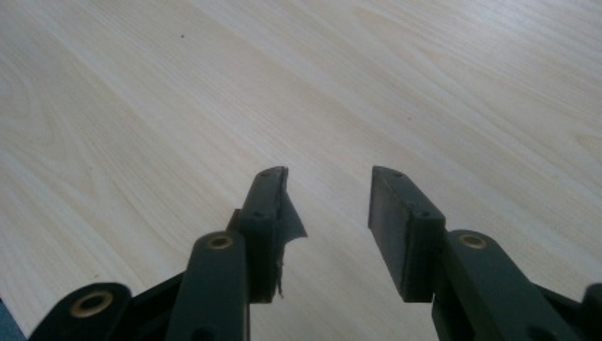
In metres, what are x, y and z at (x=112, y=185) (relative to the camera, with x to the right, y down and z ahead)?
(-0.106, 0.009, 0.173)

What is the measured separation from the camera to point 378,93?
0.591ft

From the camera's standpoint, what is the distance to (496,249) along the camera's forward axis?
0.221 ft

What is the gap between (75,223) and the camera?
6.58 inches

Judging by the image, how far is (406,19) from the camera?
19.6 cm

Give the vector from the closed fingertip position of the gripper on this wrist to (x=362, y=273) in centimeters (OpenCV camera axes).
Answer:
(2.1, 4.3, 3.6)

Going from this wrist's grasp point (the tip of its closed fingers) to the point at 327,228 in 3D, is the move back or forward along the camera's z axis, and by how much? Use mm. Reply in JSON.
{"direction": "forward", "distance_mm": 44}

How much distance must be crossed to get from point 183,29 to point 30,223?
0.487 feet

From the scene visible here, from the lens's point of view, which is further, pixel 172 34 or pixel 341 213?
pixel 172 34

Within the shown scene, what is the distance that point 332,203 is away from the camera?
16.0cm

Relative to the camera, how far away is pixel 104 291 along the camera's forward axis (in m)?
0.058

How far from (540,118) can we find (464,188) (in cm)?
6.0

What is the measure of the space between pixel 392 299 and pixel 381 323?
1.2cm

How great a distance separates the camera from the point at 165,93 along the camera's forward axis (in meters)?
0.191

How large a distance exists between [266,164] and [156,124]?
0.238 feet

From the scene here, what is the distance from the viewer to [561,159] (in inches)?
6.25

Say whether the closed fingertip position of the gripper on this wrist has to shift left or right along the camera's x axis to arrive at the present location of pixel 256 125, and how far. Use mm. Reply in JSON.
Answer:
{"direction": "left", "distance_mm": 34}

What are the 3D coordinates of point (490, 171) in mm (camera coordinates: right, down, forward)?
(99, 1, 160)

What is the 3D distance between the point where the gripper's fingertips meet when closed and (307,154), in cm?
6.0

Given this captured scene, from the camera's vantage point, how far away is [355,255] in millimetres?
151

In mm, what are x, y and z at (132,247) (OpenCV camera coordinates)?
(-88, 41, 160)

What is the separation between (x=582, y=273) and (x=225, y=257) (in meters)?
0.167

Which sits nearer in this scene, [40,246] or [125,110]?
[40,246]

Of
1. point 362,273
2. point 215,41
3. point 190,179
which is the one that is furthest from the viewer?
point 215,41

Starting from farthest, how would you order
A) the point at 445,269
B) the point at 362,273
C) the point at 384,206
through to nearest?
the point at 362,273 → the point at 384,206 → the point at 445,269

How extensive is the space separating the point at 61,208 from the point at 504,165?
9.50 inches

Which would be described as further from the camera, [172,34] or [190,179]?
[172,34]
